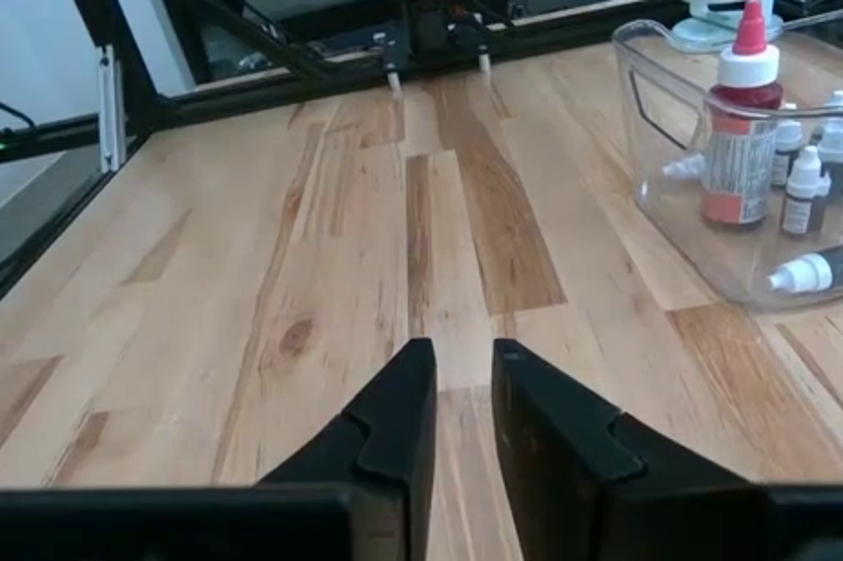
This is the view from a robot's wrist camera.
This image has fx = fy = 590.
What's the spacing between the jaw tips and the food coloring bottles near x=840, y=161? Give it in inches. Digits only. 13.1
